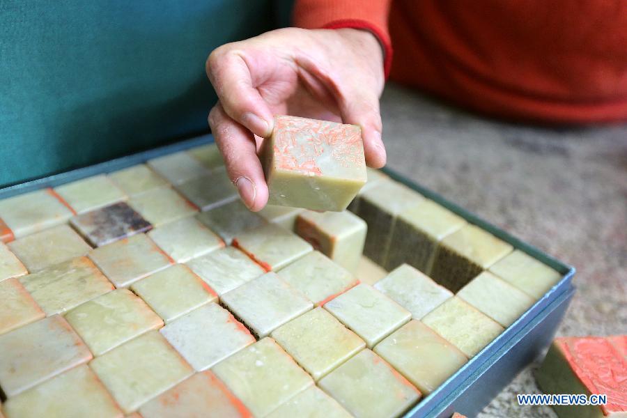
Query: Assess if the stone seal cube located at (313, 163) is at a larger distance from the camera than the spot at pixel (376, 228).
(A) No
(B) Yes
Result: (A) No
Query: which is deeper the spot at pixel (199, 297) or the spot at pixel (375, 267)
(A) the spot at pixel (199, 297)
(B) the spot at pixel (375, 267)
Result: (B) the spot at pixel (375, 267)
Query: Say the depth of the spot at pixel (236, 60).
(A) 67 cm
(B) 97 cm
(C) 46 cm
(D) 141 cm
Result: (C) 46 cm
